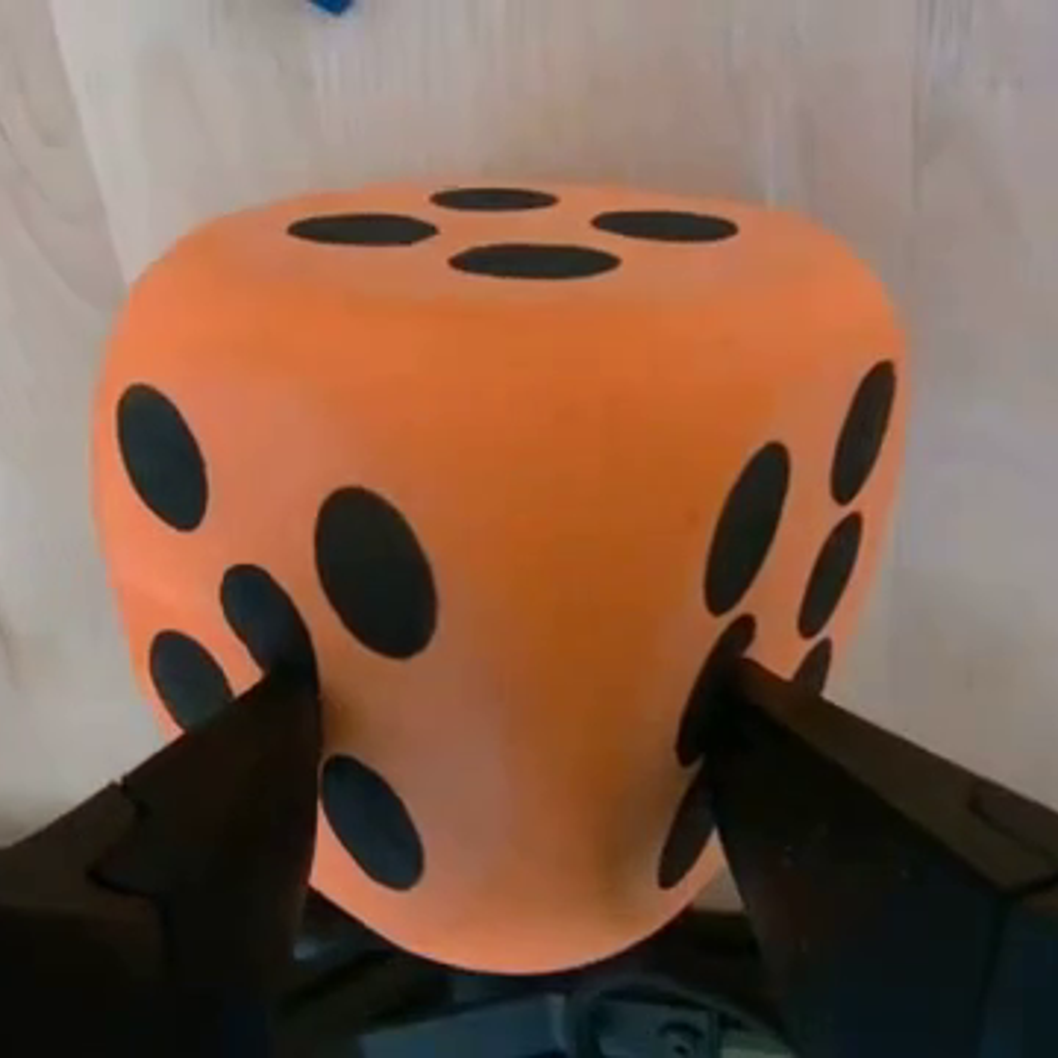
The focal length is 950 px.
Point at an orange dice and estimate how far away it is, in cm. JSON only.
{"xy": [501, 412], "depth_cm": 8.3}
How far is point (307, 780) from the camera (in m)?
0.09
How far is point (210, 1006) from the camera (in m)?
0.07
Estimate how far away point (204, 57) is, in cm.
16.4
